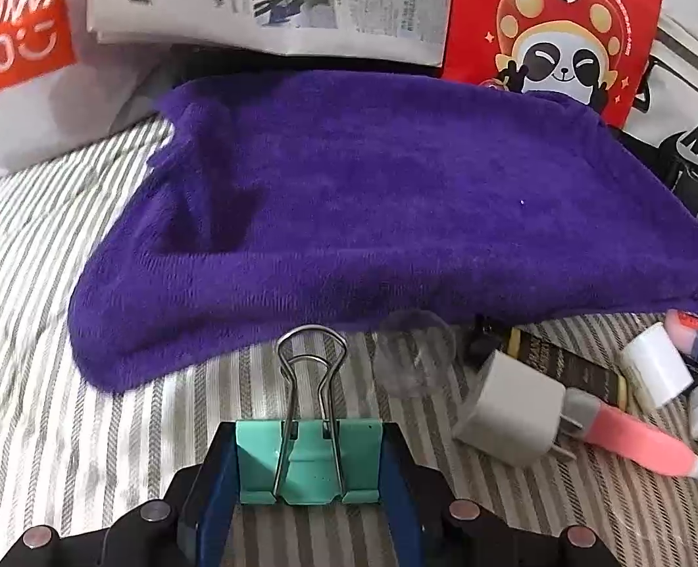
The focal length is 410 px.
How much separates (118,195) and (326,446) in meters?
0.198

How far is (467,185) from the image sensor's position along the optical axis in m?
0.234

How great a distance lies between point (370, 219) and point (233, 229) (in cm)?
6.6

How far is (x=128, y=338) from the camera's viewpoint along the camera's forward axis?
0.399 feet

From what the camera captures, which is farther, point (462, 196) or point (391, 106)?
point (391, 106)

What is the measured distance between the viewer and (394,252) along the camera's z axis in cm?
13.4

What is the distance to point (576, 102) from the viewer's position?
304 mm

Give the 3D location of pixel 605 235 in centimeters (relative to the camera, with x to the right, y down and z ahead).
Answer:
(16.7, -3.6, 22.4)

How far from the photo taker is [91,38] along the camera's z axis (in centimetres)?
18.3

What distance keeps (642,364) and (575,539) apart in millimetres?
111

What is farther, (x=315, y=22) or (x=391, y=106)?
(x=391, y=106)

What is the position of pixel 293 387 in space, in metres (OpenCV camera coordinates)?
(-0.018, 0.034, 0.129)

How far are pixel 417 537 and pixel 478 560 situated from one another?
14 mm

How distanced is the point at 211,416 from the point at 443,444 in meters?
0.079

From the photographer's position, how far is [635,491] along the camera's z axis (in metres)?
0.115

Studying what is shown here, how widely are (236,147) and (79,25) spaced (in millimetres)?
136

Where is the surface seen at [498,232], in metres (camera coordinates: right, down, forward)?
(0.080, -0.028, 0.204)

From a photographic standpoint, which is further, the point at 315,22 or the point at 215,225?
the point at 315,22

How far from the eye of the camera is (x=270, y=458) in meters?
0.104

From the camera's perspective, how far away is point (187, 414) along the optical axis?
123 millimetres

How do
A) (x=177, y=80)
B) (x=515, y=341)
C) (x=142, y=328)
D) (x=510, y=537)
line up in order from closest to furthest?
(x=510, y=537) → (x=142, y=328) → (x=515, y=341) → (x=177, y=80)

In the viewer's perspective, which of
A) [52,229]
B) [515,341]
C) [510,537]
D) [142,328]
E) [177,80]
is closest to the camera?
[510,537]

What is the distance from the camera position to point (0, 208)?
0.654 ft
